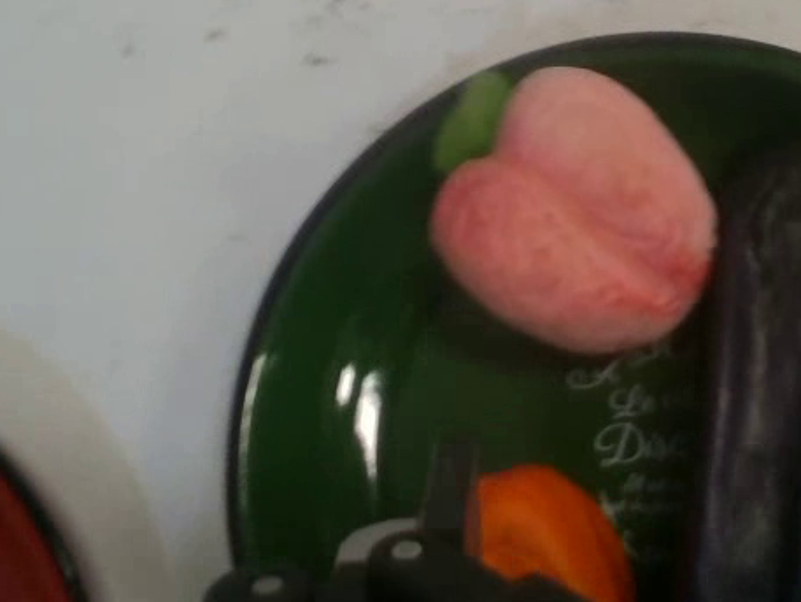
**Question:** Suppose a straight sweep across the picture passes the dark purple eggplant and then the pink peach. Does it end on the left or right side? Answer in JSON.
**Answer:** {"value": "left"}

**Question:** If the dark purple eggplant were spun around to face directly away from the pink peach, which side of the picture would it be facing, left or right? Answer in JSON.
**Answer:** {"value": "right"}

